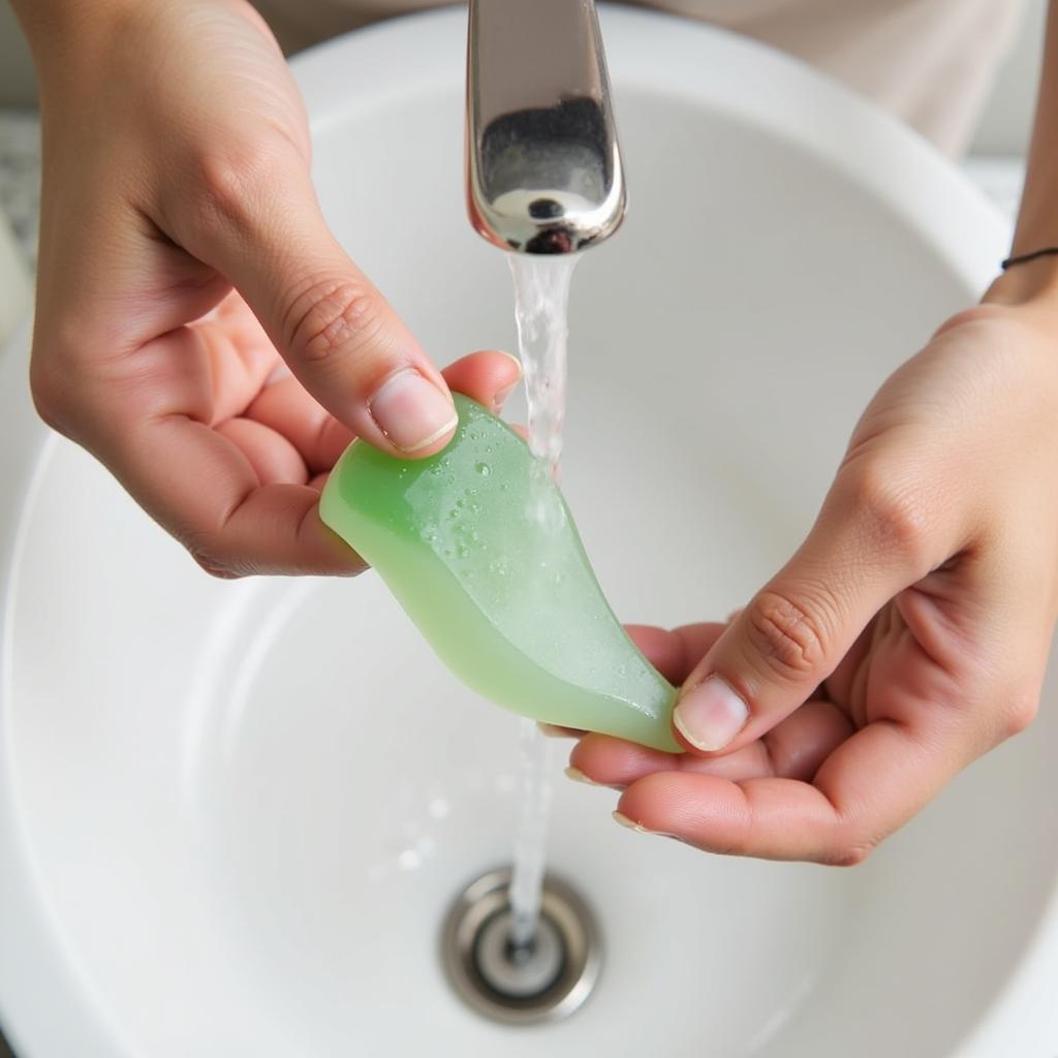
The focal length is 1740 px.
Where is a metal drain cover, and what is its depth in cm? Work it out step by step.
Pixel: (526, 967)
Opposite edges: (445, 929), (598, 977)
Size in pixels = √((598 − 445)² + (977 − 929)²) = 160 px
True size ≈ 5.8 cm
Depth = focal length × true size ÷ size in pixels = 1740 × 5.8 ÷ 160 = 63.1 cm
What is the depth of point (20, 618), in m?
0.561
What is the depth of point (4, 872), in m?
0.530
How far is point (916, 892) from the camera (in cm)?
58.3
